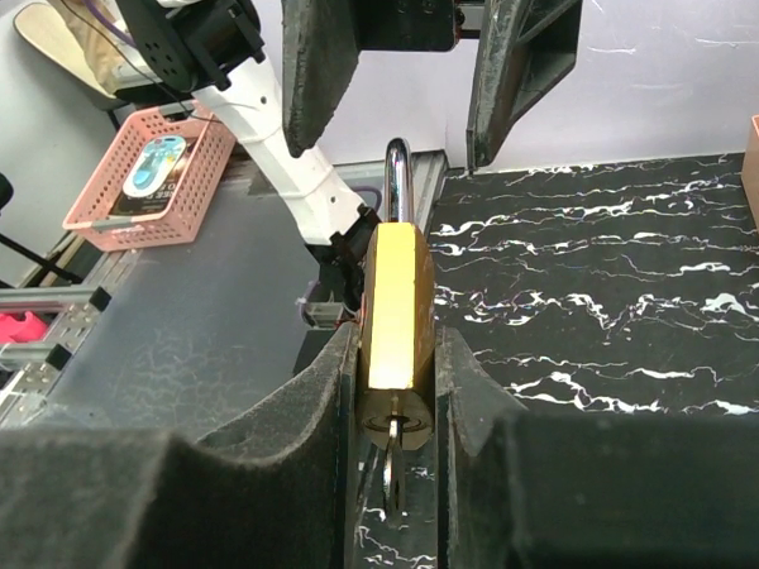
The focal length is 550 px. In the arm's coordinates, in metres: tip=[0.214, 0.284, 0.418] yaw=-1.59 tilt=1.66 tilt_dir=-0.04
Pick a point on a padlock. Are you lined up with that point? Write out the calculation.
Padlock: pixel (396, 310)
Spot straight below the gripper: (402, 335)
Gap right in the image ≈ 0.007 m
Gap up in the image ≈ -0.017 m (measured parallel to the ground, though from here the point appears above the landing spot)
Image right, in the arm's axes = (cos(yaw), sin(yaw)) = (cos(-1.59), sin(-1.59)) = (-0.019, -1.000)
Image up, in the arm's axes = (-sin(yaw), cos(yaw)) = (1.000, -0.019)
Move = gap right · image right + gap up · image up = 0.007 · (-0.019, -1.000) + (-0.017) · (1.000, -0.019) = (-0.017, -0.007) m
Target = tip + move = (0.214, 0.284) + (-0.017, -0.007) = (0.197, 0.277) m
Length of the move = √((-0.017)² + (-0.007)²) = 0.018 m
Lined up (within 0.02 m)? 0.018 < 0.02, so yes
